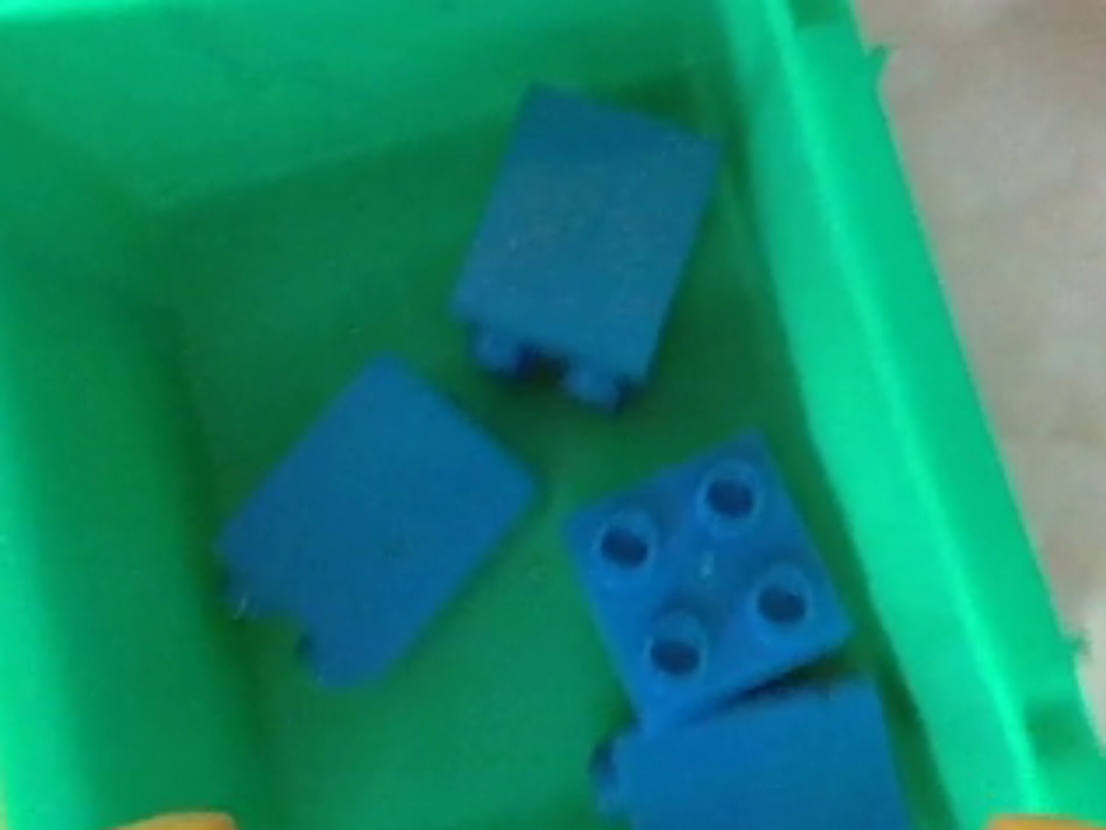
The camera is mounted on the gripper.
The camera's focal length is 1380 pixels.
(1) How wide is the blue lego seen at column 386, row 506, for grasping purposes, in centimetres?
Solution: The breadth of the blue lego seen at column 386, row 506 is about 3.8 cm.
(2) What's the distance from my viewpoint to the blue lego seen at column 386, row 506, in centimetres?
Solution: From the viewpoint of this photo, the blue lego seen at column 386, row 506 is 20.1 cm away.
